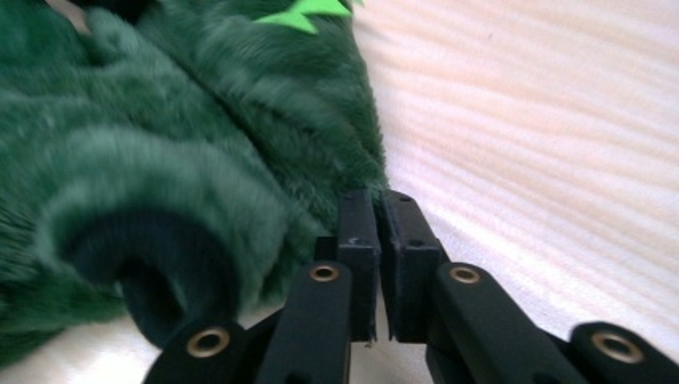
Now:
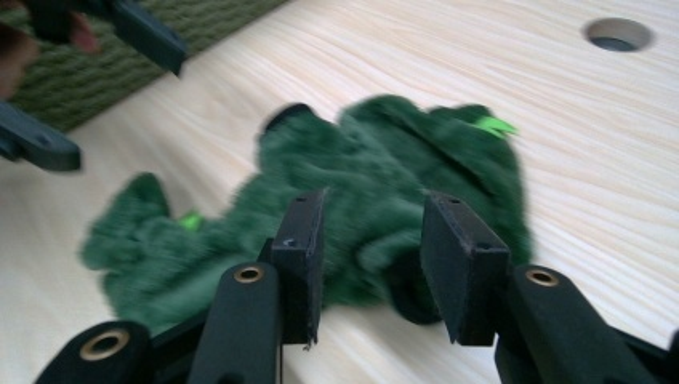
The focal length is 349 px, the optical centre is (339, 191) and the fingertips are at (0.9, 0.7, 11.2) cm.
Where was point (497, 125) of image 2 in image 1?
[318, 7]
